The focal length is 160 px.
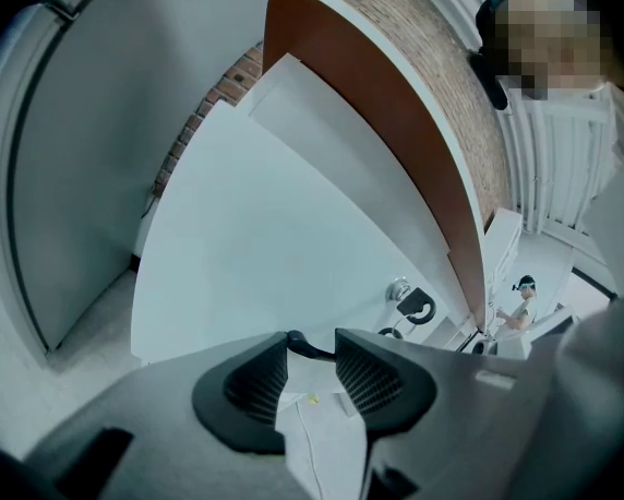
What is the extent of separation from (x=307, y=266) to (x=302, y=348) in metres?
0.05

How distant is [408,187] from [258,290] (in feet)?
0.57

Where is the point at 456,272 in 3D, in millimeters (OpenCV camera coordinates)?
(299, 45, 278)

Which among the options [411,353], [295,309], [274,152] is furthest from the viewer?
[295,309]

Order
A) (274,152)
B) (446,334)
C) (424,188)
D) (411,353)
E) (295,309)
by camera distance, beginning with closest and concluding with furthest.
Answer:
1. (411,353)
2. (274,152)
3. (295,309)
4. (424,188)
5. (446,334)

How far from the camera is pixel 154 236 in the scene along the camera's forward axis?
2.78 inches

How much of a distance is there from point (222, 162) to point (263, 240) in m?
0.05

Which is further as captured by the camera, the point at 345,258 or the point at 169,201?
the point at 345,258

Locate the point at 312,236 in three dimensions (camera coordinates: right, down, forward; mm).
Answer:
(0, -8, 97)

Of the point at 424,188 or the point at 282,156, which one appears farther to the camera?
the point at 424,188

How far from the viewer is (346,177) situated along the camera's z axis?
13.5 cm

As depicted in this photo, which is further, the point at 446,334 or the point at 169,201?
the point at 446,334

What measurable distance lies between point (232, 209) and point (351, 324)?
0.356 ft

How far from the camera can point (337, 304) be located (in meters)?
0.11

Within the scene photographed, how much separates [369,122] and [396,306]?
154 millimetres

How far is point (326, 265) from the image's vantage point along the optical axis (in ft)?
0.33

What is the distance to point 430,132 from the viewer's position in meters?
0.09

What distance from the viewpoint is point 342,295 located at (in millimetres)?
106

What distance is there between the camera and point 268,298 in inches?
3.79

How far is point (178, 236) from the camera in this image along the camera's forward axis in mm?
75

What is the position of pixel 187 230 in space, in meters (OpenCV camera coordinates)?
(-0.067, -0.011, 0.076)

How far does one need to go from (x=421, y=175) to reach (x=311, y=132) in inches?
4.27

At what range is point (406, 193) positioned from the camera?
0.517ft
